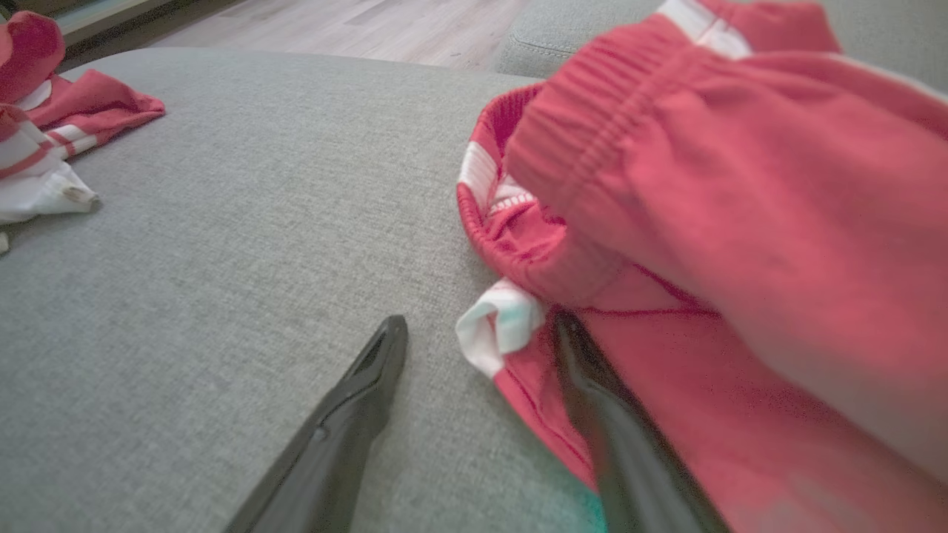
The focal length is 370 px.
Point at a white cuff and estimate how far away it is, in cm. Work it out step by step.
Location: (500, 322)
Edge pixels: (466, 358), (529, 294)
Span in pixels = √((529 - 466)² + (358 - 294)²) = 90 px
Physical span ≈ 2.2 cm
Depth = focal length · physical span / span in pixels = 370 · 2.2 / 90 = 9.0 cm
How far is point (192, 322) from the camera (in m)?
0.11
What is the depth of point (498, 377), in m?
0.09
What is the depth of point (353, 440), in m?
0.07
